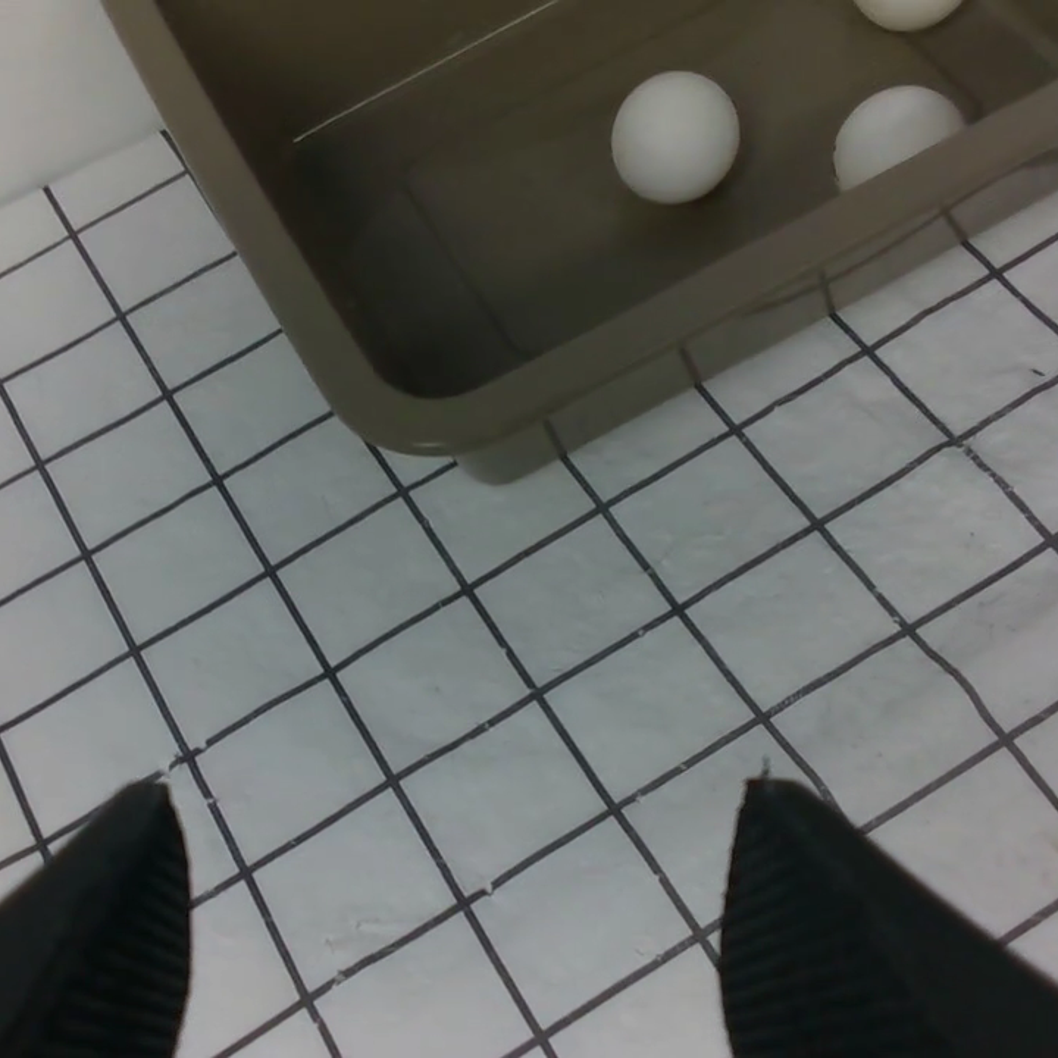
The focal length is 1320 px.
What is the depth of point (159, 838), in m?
0.106
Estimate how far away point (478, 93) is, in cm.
47.4
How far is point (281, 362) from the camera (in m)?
0.430
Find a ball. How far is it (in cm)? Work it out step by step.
Pixel: (678, 122)
Edge pixels: (675, 72), (675, 203)
Size in the image = 203 - 72 = 131 px
Physical size ~ 3.9 cm
Distance = focal length * physical size / size in the image = 1320 * 3.9 / 131 = 39.3 cm
